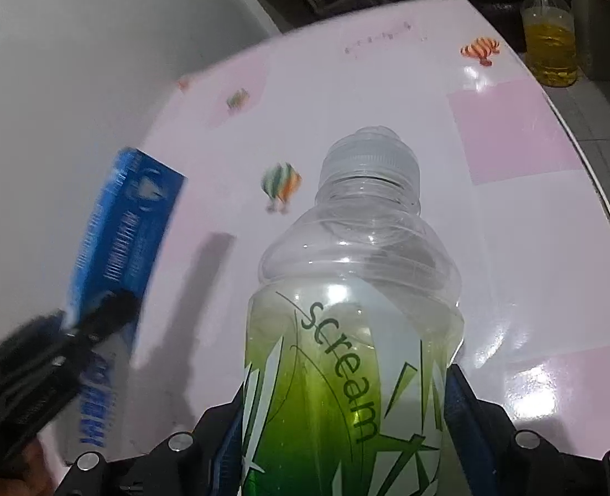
Q: I want to know how far the green label at 349,368 is from the camera. Answer in centimeters.
A: 7.4 cm
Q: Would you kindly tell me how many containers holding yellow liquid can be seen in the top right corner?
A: Just one
Q: From where this photo was taken, how far away is point 200,454, in centimeters?
A: 7.1 cm
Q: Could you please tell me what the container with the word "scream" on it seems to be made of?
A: Clear plastic
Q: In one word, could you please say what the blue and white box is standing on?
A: Table
